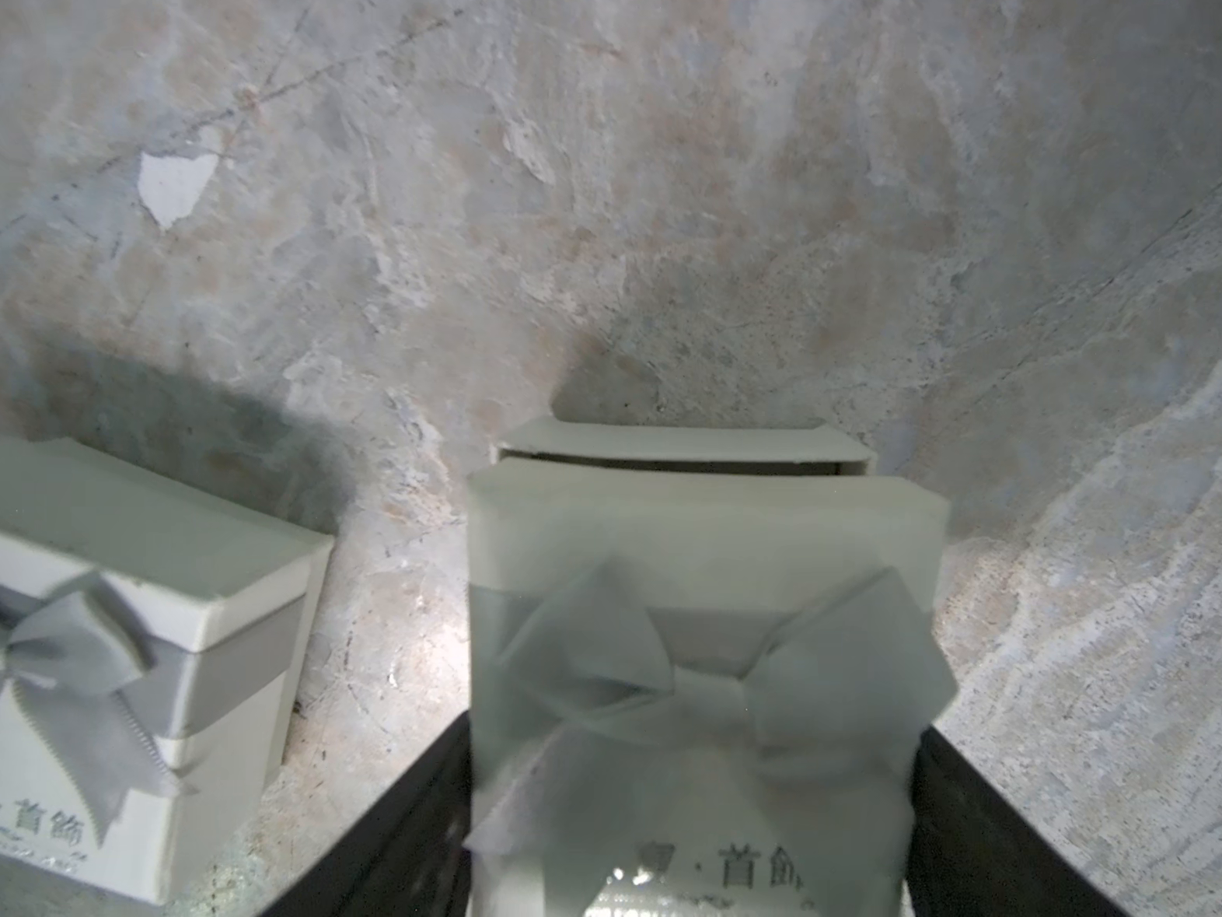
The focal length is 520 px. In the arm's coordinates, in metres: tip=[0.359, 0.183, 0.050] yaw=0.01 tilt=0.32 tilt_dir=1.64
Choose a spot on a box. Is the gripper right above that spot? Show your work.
Box: pixel (246, 594)
Spot straight below the gripper: (684, 744)
Offset right in the picture ≈ -0.093 m
Offset up in the picture ≈ 0.018 m
Picture right, in the arm's axes = (cos(yaw), sin(yaw)) = (cos(0.01), sin(0.01)) = (1.000, 0.010)
Picture up, in the arm's axes = (-sin(yaw), cos(yaw)) = (-0.010, 1.000)
Move = offset right × picture right + offset up × picture up = -0.093 × (1.000, 0.010) + 0.018 × (-0.010, 1.000) = (-0.093, 0.017) m
Goal = tip + move = (0.359, 0.183) + (-0.093, 0.017) = (0.266, 0.200) m
Length of the move = √((-0.093)² + 0.017²) = 0.095 m
Lined up (within 0.02 m)? 0.095 ≥ 0.02, so no
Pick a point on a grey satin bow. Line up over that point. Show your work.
Grey satin bow: pixel (64, 656)
Spot straight below the gripper: (684, 744)
Offset right in the picture ≈ -0.122 m
Offset up in the picture ≈ 0.010 m
Picture right, in the arm's axes = (cos(yaw), sin(yaw)) = (cos(0.01), sin(0.01)) = (1.000, 0.010)
Picture up, in the arm's axes = (-sin(yaw), cos(yaw)) = (-0.010, 1.000)
Move = offset right × picture right + offset up × picture up = -0.122 × (1.000, 0.010) + 0.010 × (-0.010, 1.000) = (-0.122, 0.009) m
Goal = tip + move = (0.359, 0.183) + (-0.122, 0.009) = (0.237, 0.192) m
Length of the move = √((-0.122)² + 0.009²) = 0.122 m
Lined up before the move (within 0.02 m)? 0.122 ≥ 0.02, so no
